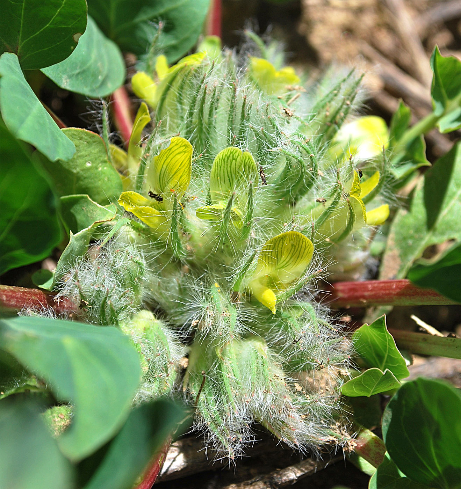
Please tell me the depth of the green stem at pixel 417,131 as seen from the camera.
27.9 centimetres
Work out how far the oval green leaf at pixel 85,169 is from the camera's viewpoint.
22.1 centimetres
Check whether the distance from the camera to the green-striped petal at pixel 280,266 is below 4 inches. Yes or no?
No
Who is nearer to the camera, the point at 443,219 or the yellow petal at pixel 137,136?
The yellow petal at pixel 137,136
